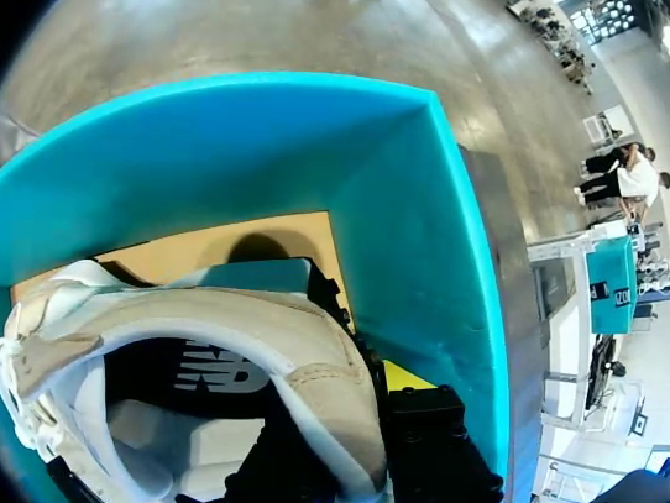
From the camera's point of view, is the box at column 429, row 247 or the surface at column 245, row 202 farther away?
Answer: surface at column 245, row 202
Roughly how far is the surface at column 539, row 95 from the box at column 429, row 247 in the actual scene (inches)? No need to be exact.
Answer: 179
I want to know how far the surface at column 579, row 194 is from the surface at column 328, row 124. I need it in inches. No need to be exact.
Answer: 166
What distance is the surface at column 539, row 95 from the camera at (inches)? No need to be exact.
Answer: 99
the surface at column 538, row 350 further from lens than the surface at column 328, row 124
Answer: yes
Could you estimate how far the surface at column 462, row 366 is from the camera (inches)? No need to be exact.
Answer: 4
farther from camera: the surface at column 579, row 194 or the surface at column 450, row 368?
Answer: surface at column 579, row 194
